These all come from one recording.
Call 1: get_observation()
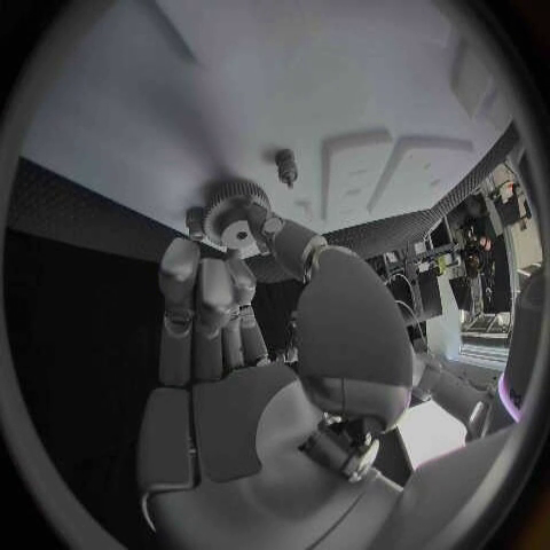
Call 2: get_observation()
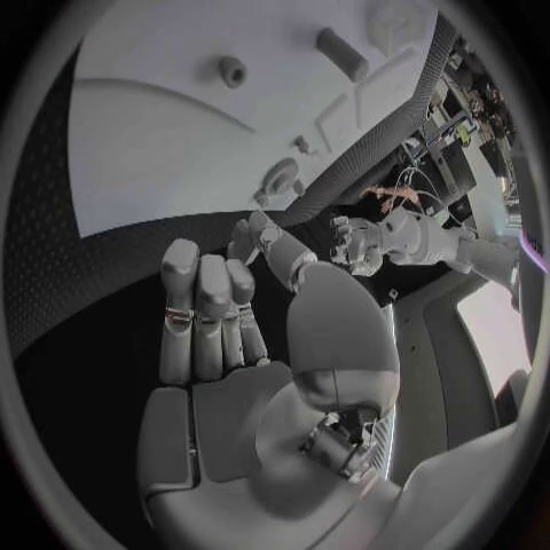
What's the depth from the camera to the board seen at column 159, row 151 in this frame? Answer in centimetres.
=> 8 centimetres
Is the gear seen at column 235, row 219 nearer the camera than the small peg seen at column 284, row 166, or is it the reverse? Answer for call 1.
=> the small peg
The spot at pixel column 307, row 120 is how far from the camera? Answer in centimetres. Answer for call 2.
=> 14 centimetres
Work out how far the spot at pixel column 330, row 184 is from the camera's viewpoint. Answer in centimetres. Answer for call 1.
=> 12 centimetres
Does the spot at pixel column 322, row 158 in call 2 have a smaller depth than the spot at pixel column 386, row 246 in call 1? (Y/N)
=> Y
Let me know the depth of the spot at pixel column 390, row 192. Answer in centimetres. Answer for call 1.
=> 14 centimetres
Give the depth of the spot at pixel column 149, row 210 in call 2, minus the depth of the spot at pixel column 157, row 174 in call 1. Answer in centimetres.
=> 4 centimetres
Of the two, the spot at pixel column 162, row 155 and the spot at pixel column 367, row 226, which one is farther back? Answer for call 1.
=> the spot at pixel column 367, row 226
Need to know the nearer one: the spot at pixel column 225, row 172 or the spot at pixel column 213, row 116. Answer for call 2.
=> the spot at pixel column 213, row 116
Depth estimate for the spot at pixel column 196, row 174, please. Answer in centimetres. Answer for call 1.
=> 10 centimetres
